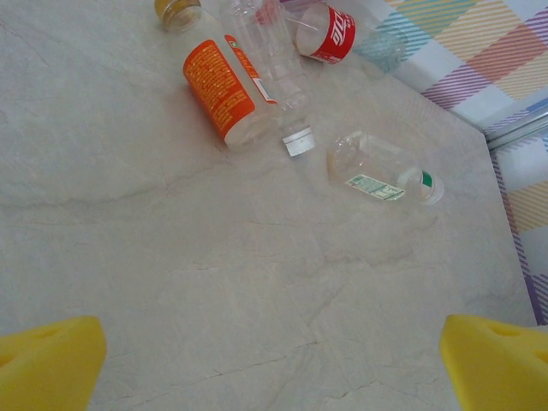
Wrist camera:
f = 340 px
### Work out how far the orange-labelled bottle at [224, 86] is from the camera's viewpoint. Measure in centimeters. Tell me briefly.
It's about 27.9 centimeters away.

### Can you see a red-labelled bottle?
yep

